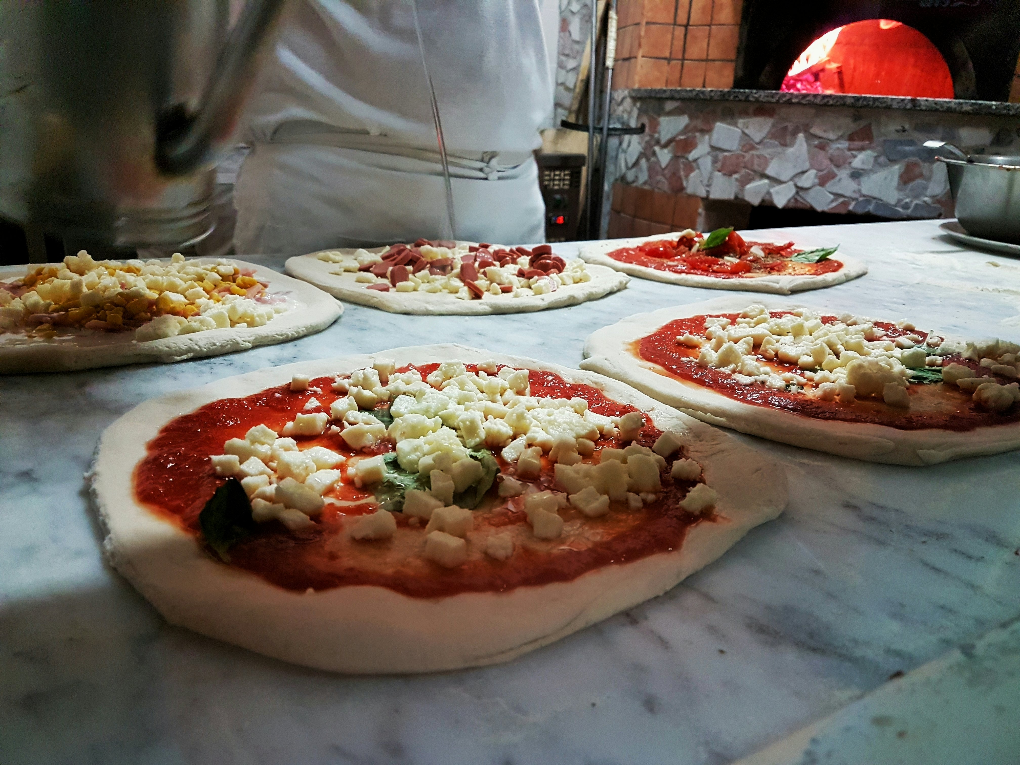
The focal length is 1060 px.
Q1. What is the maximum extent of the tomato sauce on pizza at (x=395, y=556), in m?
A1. 0.262m.

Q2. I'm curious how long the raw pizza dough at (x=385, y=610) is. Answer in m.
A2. 0.280m.

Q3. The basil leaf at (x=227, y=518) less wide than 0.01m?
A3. No.

